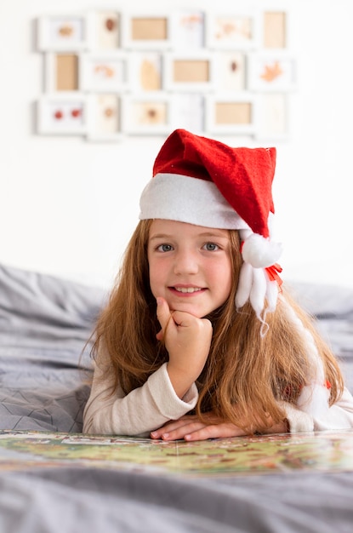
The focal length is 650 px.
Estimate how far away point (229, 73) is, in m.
2.842
